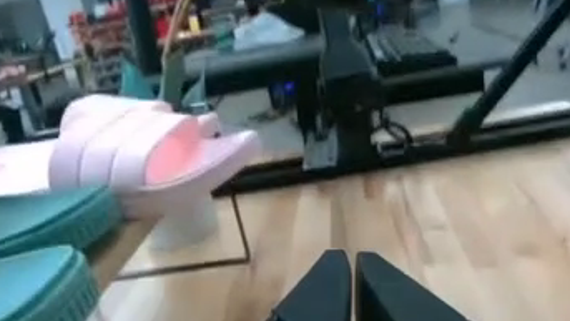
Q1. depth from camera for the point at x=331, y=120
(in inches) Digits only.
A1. 29.7

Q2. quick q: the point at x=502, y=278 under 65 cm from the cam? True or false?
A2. true

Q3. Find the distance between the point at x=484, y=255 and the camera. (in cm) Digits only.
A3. 49.3

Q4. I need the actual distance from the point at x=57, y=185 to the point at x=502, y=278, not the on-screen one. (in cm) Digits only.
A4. 36.8

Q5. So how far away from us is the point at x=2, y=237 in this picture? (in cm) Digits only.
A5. 30.4

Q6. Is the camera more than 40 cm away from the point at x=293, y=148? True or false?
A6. true

